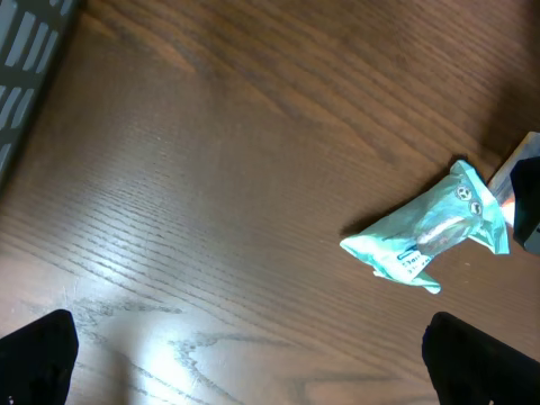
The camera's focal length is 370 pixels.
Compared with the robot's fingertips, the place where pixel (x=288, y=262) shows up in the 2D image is higher.
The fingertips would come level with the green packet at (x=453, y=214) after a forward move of 7.0 inches.
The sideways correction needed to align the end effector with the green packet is 6.3 inches right.
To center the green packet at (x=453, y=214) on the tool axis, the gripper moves 6.3 inches right and 2.3 inches down.
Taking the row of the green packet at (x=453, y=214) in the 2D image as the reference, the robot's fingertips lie below it.
